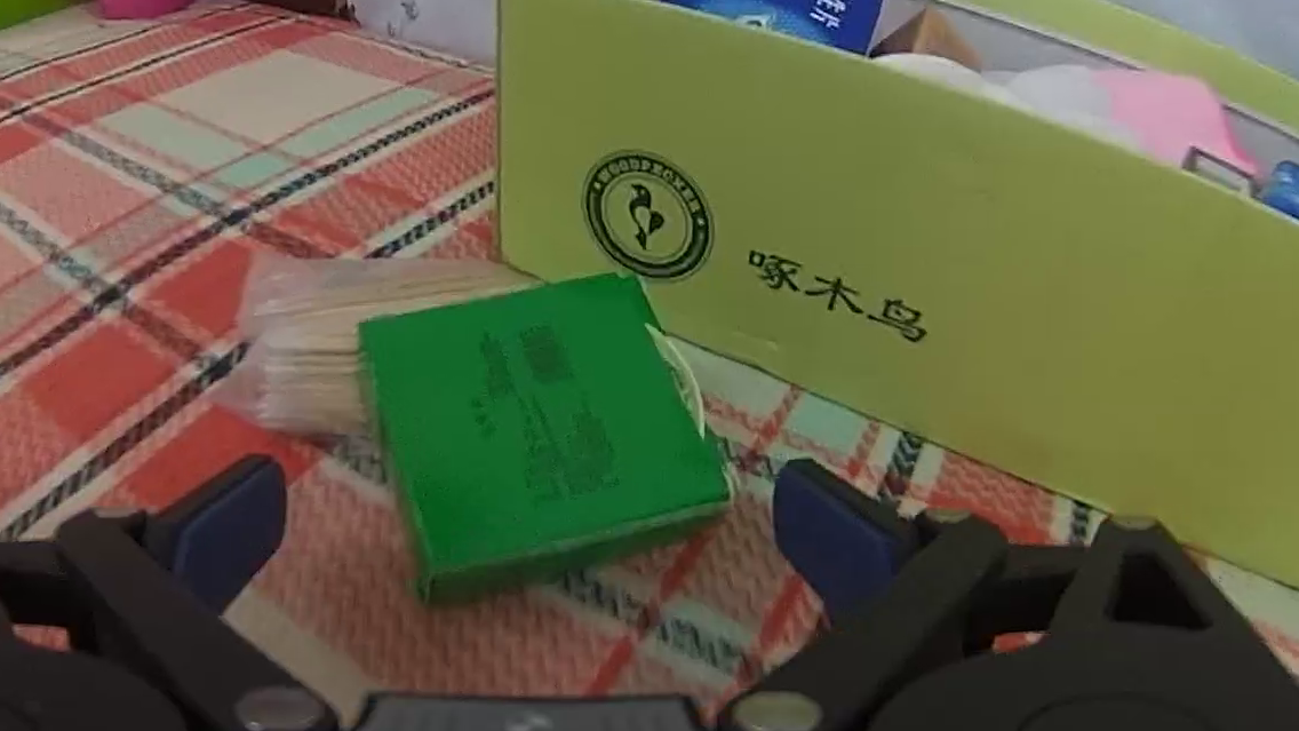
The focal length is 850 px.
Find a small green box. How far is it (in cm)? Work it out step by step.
Position in the image: (548, 434)
Opposite edges: (385, 467), (685, 387)
Span in the image = sqrt((685 - 385)^2 + (467 - 387)^2) = 310 px
Actual span ≈ 6.2 cm
Depth = focal length * actual span / span in the image = 850 * 6.2 / 310 = 17.0 cm
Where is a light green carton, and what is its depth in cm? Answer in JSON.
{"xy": [982, 319], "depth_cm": 16.7}
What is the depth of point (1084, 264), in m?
0.15
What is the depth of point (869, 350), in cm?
18.9
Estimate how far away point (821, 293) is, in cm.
18.9
